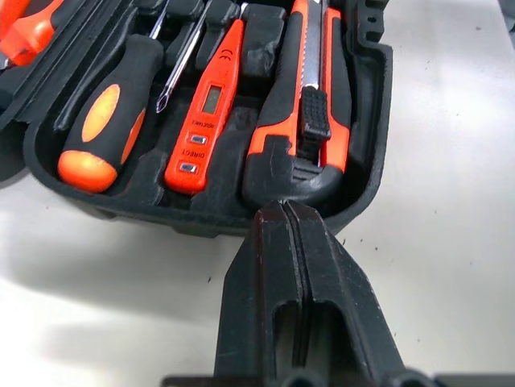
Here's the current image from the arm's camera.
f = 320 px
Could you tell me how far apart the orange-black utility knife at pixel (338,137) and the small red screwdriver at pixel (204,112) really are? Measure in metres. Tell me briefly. Around 0.056 m, point to point.
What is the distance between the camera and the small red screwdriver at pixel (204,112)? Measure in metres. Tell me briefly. Estimated at 0.133 m.
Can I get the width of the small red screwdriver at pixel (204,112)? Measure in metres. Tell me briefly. Roughly 0.016 m.
